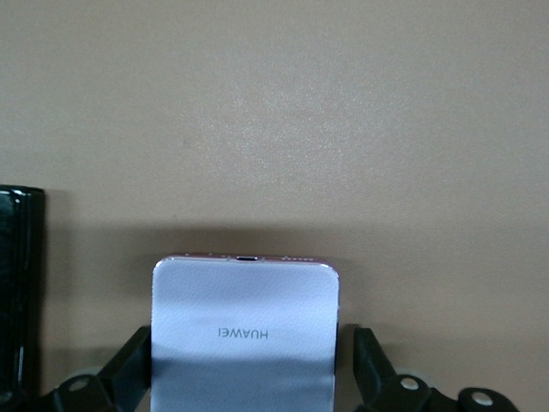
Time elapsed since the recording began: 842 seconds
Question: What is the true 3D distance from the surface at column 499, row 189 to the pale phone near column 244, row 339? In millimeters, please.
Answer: 130 mm

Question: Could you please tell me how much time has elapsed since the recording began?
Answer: 842 seconds have elapsed since the recording began.

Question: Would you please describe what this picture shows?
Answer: A white Huawei phone, with its lettering upside down, sits between two black gripper fingers against a plain beige surface, with a glossy black object at the left edge.

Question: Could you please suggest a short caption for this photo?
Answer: White Huawei phone between black gripper fingers

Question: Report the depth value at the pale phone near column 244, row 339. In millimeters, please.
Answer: 130 mm

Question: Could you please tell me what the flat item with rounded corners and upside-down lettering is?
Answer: A Huawei phone

